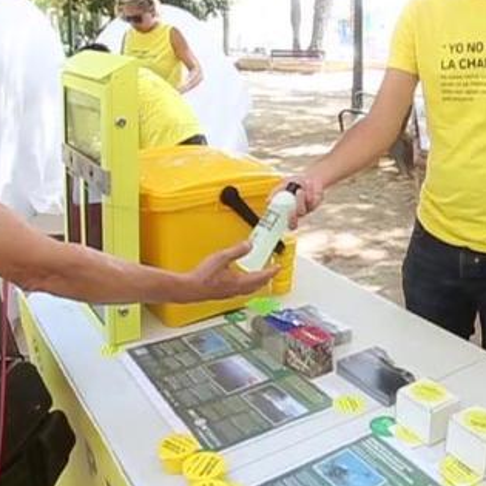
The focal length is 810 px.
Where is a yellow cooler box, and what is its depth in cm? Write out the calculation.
Position in the image: (199, 215)
Edge pixels: (184, 324), (209, 147)
Span in pixels = sqrt((209 - 184)**2 + (324 - 147)**2) = 179 px
Physical span ~ 31.7 cm
Distance from the camera = focal length * physical span / span in pixels = 810 * 31.7 / 179 = 143.4 cm
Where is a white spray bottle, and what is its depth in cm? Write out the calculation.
Position in the image: (270, 229)
Edge pixels: (247, 270), (295, 184)
Span in pixels = sqrt((295 - 247)**2 + (270 - 184)**2) = 98 px
Physical span ~ 16.2 cm
Distance from the camera = focal length * physical span / span in pixels = 810 * 16.2 / 98 = 133.9 cm
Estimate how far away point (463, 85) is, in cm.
154.3
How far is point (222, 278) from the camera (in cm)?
128.2
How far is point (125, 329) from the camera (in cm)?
138.4
